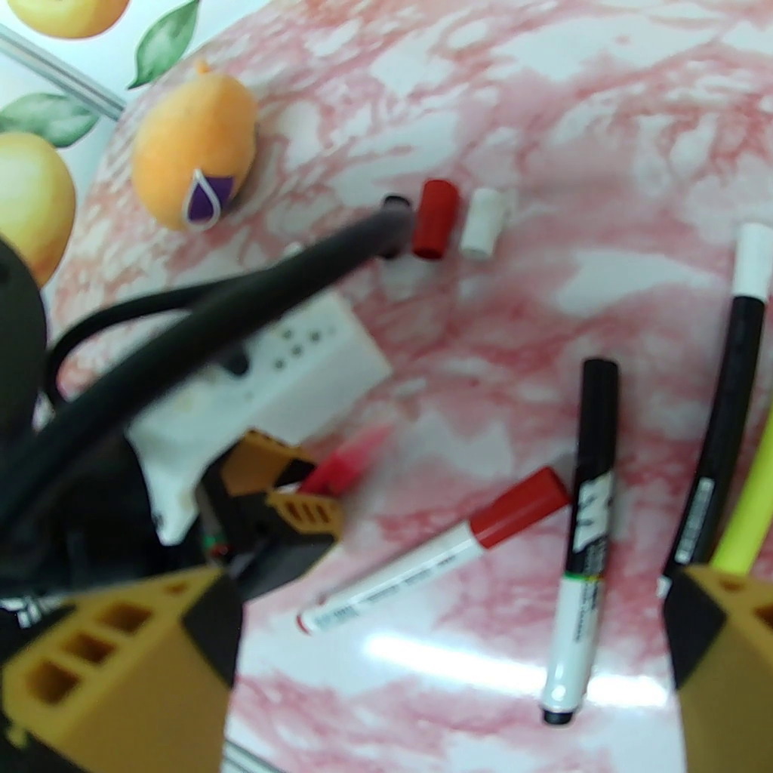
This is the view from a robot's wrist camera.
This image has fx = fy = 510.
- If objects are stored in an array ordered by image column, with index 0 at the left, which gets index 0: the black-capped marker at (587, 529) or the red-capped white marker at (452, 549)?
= the red-capped white marker
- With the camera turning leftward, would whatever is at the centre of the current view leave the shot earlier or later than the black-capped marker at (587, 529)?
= later
